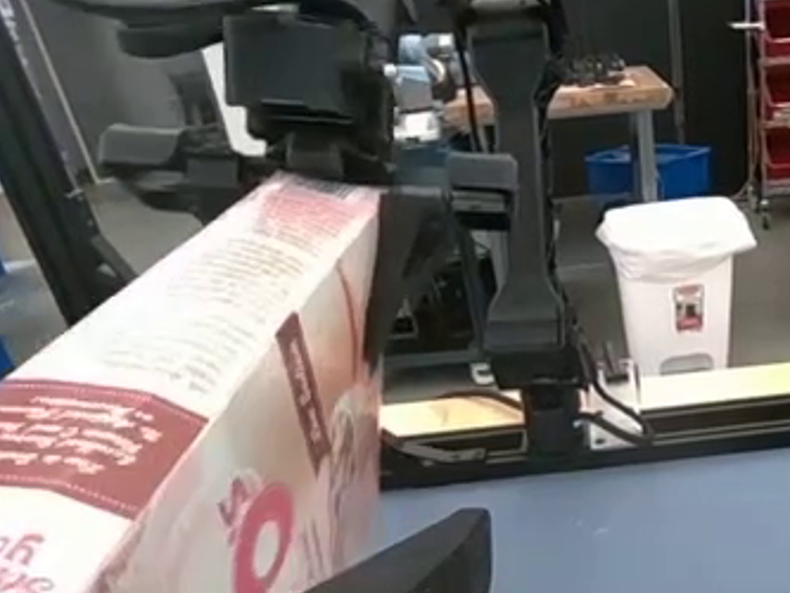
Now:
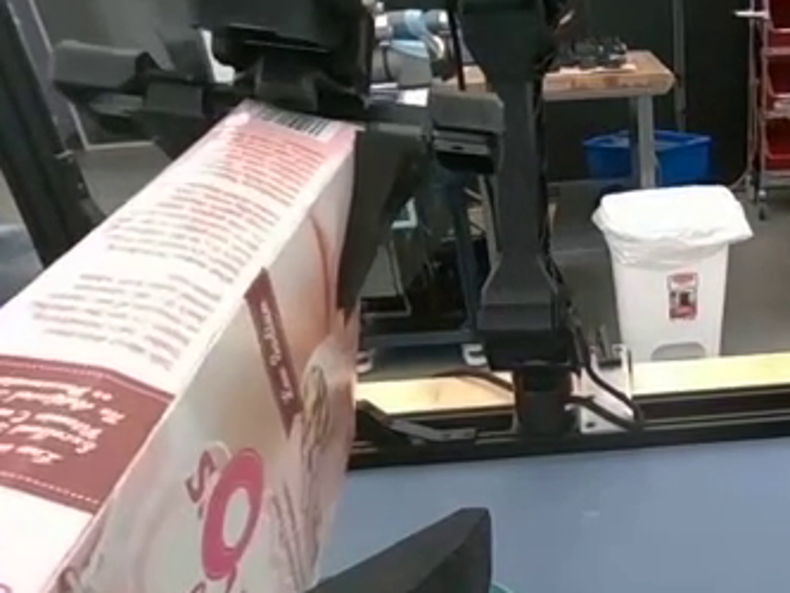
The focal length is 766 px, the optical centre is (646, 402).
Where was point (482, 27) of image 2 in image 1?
[488, 57]
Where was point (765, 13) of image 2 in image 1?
[760, 24]
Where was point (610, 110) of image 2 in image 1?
[611, 125]
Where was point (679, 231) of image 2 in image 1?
[683, 244]
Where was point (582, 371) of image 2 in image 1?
[589, 387]
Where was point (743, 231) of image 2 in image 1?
[747, 241]
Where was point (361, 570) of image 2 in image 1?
on the gripper
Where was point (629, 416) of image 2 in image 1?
[638, 431]
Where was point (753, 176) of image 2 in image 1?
[754, 186]
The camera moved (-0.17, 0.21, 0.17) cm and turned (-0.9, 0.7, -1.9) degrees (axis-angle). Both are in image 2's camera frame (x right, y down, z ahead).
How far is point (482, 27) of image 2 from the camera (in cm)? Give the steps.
Same point in image 1: (488, 57)
Lens distortion: small
Corrected for the turn = (488, 57) rotated by (0.9, -0.7, 1.9) degrees = (489, 36)
Parallax in y = 36 - 27 = 9 px, too small to triangulate
Estimated depth ≈ 58.0 cm
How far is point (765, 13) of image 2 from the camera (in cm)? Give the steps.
Same point in image 1: (760, 24)
Lens distortion: small
Corrected for the turn = (760, 24) rotated by (0.9, -0.7, 1.9) degrees = (764, 14)
Parallax in x = 764 - 765 = -1 px, too small to triangulate
Estimated depth ≈ 395.8 cm
